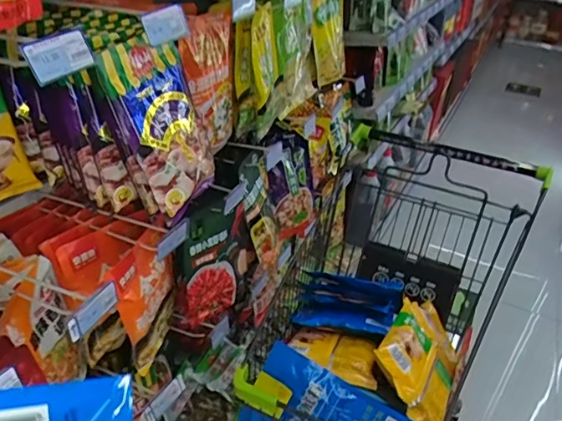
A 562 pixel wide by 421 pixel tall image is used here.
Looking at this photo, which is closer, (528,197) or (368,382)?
(368,382)

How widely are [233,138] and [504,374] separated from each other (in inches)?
84.03

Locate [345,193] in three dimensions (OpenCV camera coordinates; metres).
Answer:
(0.236, -0.062, 1.799)

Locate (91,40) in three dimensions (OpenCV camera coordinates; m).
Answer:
(-0.260, -0.233, 0.678)

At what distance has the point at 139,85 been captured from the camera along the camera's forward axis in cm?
70.2

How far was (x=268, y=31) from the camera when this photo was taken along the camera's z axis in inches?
39.85

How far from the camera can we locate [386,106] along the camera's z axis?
183.4cm

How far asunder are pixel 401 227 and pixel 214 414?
28.36 inches

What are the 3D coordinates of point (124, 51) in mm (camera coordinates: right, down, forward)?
(-216, -219, 680)

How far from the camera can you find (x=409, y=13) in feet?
5.64

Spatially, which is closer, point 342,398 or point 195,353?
point 342,398

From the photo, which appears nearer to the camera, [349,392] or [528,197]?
[349,392]

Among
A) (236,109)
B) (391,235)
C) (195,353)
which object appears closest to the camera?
(236,109)

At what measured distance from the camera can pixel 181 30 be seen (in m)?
0.68

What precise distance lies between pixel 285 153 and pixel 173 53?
58.3 centimetres

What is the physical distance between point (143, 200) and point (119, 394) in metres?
0.48

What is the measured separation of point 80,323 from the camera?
2.217 feet

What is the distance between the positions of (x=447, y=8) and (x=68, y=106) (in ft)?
7.00

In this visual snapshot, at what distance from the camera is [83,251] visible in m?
0.89

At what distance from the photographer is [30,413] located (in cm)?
27.8

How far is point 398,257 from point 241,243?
1.276 feet

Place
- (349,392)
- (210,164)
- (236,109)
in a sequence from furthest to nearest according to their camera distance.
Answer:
(236,109) > (210,164) > (349,392)

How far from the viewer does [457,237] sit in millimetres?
1171
